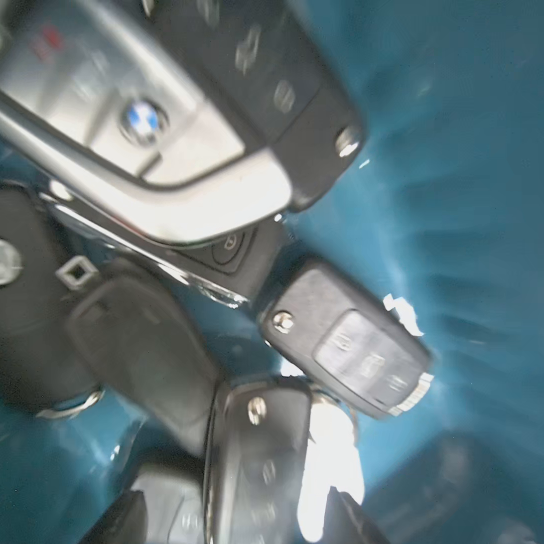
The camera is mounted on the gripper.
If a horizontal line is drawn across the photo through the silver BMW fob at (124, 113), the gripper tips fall below it.
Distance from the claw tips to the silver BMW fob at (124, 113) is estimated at 9.8 centimetres.
